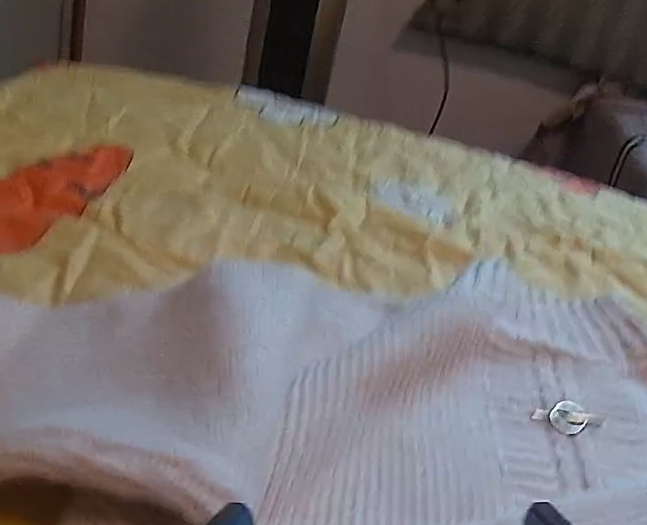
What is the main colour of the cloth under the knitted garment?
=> The cloth is mainly yellow.
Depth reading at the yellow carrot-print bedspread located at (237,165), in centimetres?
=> 51.4 centimeters
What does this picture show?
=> A pale knitted garment with a shiny round button lies on a wrinkled yellow patterned cloth, with a wall and a dark cord in the background.
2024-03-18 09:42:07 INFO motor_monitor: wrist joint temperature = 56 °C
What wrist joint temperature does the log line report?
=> 56 °C
